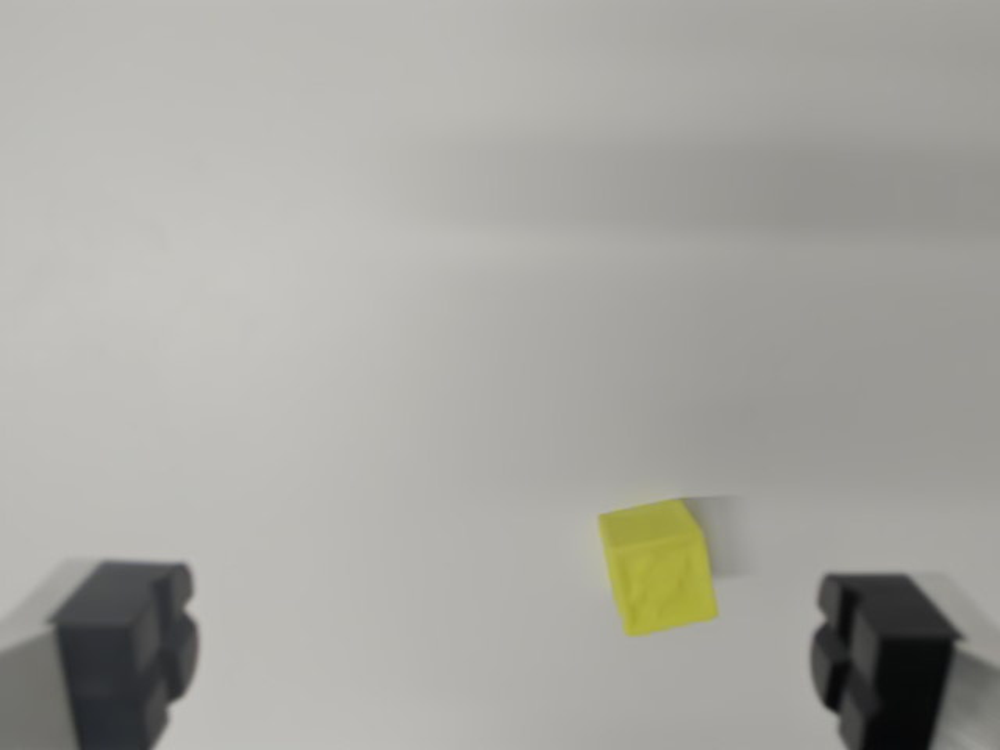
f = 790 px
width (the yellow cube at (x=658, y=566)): 2 in
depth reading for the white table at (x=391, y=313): 18 in
